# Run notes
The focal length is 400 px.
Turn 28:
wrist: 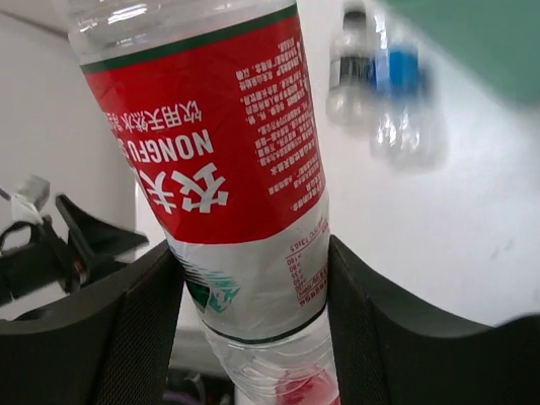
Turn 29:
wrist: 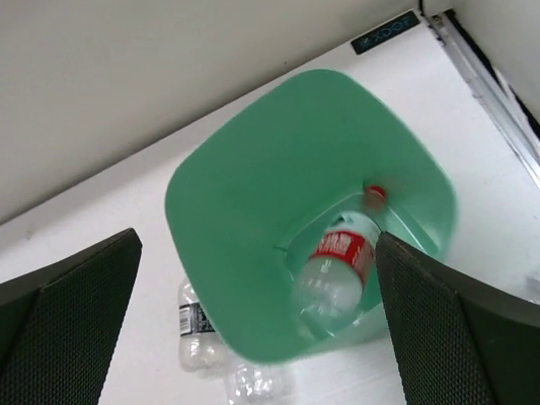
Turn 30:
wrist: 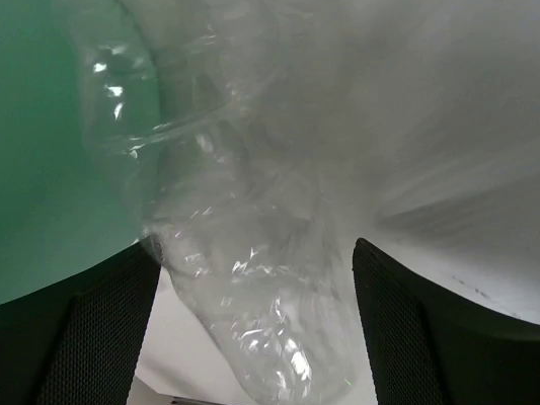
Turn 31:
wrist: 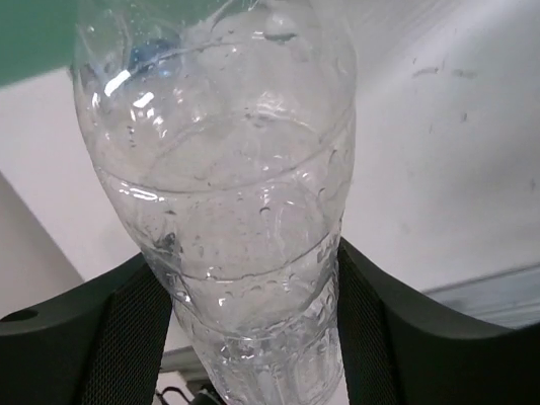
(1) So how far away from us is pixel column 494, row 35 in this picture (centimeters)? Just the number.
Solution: 20.9
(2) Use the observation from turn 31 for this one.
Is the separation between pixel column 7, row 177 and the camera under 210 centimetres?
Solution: yes
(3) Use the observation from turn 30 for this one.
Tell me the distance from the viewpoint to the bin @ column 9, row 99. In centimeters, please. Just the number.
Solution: 11.4
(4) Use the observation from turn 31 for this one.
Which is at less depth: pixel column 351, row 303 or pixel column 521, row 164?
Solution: pixel column 351, row 303
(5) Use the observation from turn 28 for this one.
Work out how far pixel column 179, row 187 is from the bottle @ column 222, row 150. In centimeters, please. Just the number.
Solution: 1.5
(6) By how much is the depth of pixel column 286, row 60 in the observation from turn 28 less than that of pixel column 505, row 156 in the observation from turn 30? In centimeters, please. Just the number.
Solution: 2.1
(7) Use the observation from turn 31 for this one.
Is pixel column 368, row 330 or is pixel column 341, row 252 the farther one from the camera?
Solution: pixel column 341, row 252
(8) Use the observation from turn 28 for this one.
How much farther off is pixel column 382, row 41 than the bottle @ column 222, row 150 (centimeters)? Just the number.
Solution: 42.7
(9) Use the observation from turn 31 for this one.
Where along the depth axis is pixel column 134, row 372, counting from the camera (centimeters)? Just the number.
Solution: 9.7
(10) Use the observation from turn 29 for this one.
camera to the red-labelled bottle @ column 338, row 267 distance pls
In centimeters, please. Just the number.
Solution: 41.9
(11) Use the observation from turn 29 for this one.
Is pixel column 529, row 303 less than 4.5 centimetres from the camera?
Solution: no
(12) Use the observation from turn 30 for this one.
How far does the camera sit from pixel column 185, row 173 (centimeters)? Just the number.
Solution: 17.9
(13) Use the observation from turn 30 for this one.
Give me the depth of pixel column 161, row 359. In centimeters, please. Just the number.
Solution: 63.5
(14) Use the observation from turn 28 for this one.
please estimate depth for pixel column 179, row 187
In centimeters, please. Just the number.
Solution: 9.4
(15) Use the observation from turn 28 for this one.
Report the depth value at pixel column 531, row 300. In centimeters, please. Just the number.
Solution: 38.6
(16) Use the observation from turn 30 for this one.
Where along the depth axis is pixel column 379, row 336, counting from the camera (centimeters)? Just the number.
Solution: 10.8
